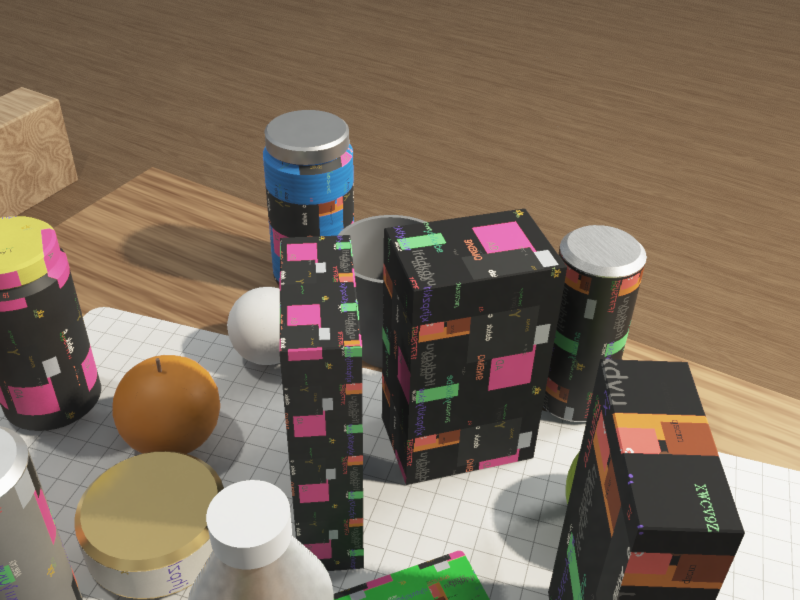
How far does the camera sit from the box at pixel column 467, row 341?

19.5 inches

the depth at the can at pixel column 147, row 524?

19.3 inches

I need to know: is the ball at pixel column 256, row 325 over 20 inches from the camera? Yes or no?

yes

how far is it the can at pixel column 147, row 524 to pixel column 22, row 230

7.7 inches

